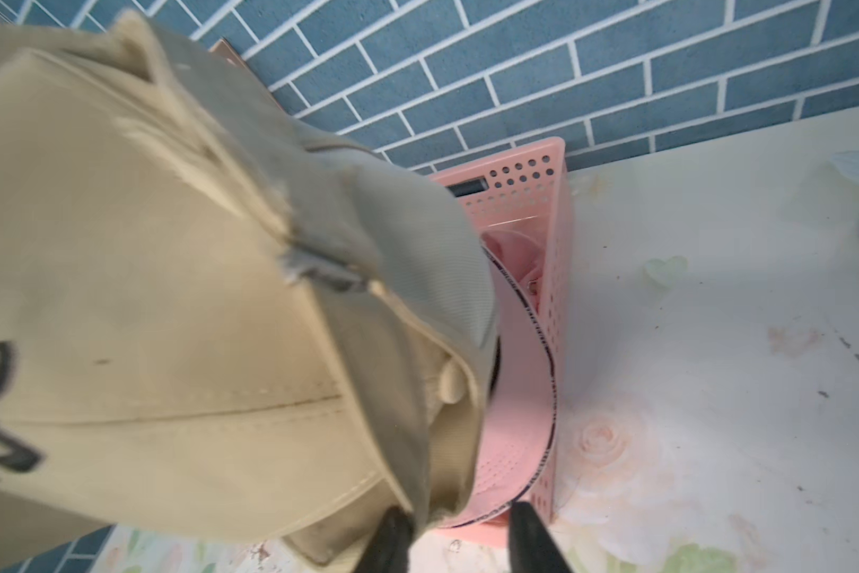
Q: how far forward must the claw go to be level with the basket at (520,203)
A. 38.1cm
B. 62.8cm
A: A
Q: how far to strafe and how far to raise or lower to aim at the basket at (520,203)
A. 8.3cm to the right and 0.5cm up
B. 8.3cm to the left and 0.5cm up
A: A
